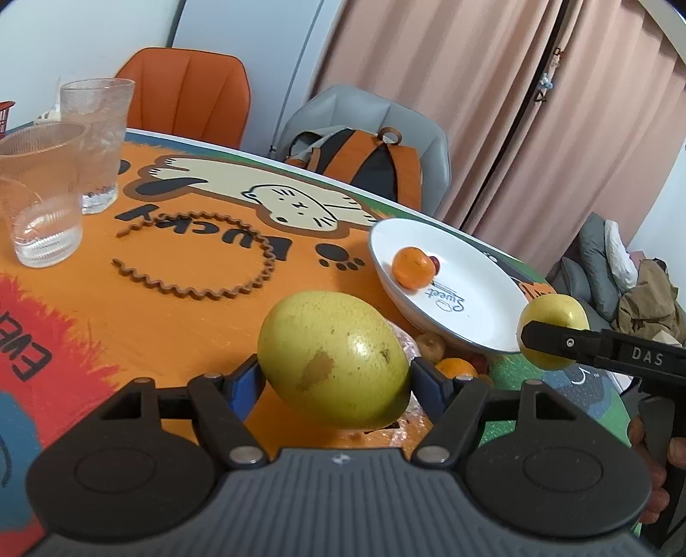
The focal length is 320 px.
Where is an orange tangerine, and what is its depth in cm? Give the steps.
Location: (413, 269)
Opposite edges: (397, 253), (428, 284)
Size in the image = √((428 - 397)² + (284 - 253)²) = 44 px
True size ≈ 4.3 cm
Depth = focal length · true size / size in the image = 320 · 4.3 / 44 = 31.3 cm
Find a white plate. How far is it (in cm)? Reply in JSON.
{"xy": [472, 304], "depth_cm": 34.0}
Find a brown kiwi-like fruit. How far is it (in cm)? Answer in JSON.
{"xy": [432, 347], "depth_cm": 23.0}
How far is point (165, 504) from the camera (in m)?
0.041
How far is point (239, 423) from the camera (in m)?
0.071
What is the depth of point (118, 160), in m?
0.241
